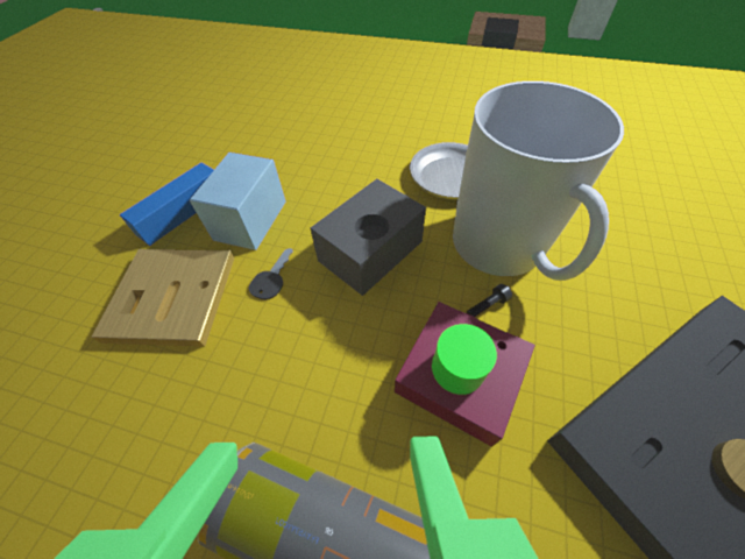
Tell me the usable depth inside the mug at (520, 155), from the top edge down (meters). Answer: Roughly 0.118 m
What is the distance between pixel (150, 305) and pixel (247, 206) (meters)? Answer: Roughly 0.112 m
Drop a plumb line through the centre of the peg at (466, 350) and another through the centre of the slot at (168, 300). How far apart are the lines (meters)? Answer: Roughly 0.234 m
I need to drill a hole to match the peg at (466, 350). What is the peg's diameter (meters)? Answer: Roughly 0.035 m
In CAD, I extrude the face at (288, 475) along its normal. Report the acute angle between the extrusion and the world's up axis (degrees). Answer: Roughly 43°
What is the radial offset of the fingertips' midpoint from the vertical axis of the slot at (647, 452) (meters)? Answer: Roughly 0.179 m
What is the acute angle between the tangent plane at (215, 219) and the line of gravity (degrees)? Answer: Roughly 0°
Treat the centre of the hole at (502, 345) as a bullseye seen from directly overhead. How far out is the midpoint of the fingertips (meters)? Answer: Roughly 0.133 m
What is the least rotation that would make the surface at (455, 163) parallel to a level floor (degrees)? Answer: Roughly 1°
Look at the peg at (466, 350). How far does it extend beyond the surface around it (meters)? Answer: Roughly 0.029 m
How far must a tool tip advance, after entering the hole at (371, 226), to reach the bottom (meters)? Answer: Roughly 0.013 m
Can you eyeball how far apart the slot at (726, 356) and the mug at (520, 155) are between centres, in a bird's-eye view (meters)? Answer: Roughly 0.176 m
